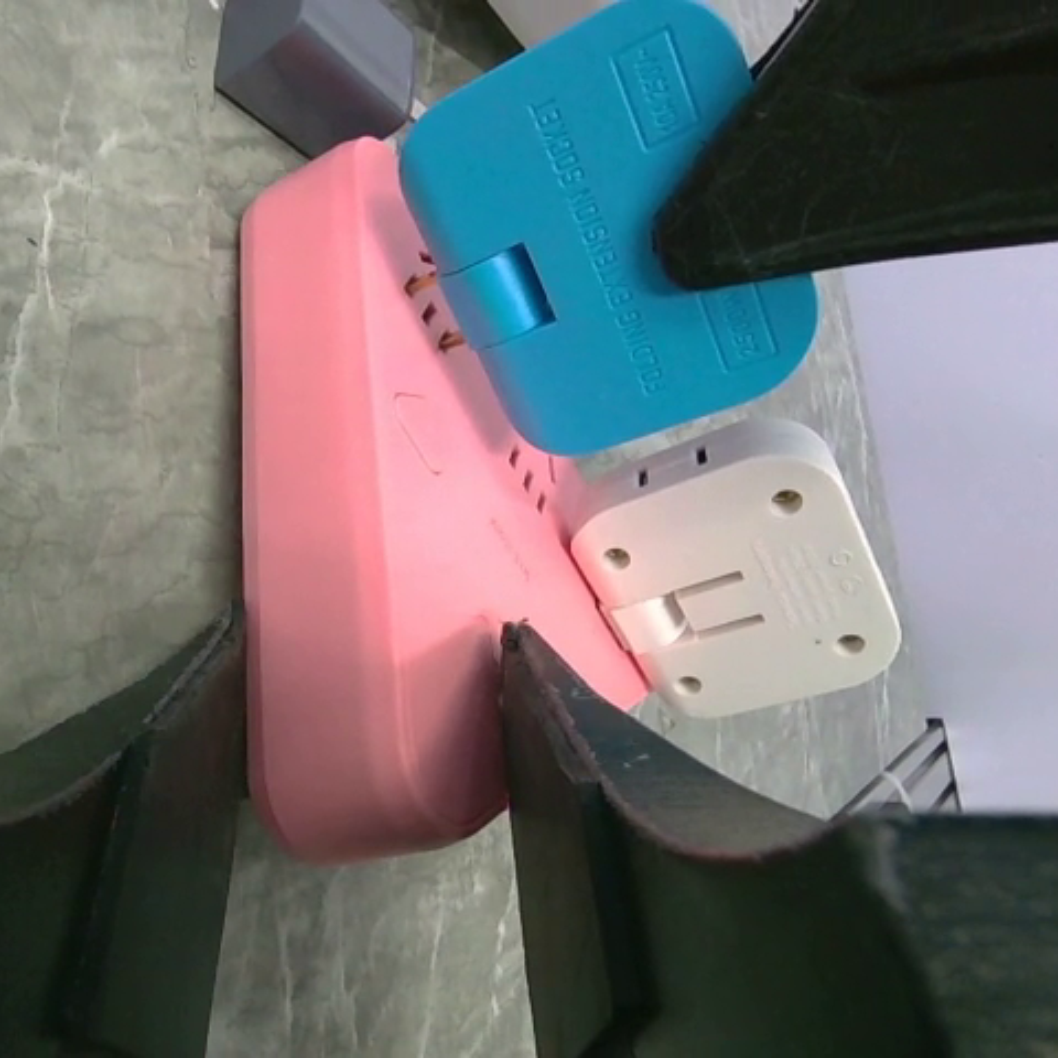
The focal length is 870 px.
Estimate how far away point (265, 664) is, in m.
0.136
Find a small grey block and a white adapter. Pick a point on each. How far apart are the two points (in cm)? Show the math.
Small grey block: pixel (318, 67), depth ≈ 17.4 cm
White adapter: pixel (724, 556), depth ≈ 18.5 cm
Gap in the image plane ≈ 13.2 cm
Depth gap = 18.5 - 17.4 = 1.1 cm
Distance = √(gap in the image plane² + depth gap²) = √(13.2² + 1.1²) = 13.2 cm
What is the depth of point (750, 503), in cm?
17.5
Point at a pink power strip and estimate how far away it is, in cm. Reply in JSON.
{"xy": [402, 516], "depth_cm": 13.7}
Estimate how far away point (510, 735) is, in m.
0.130
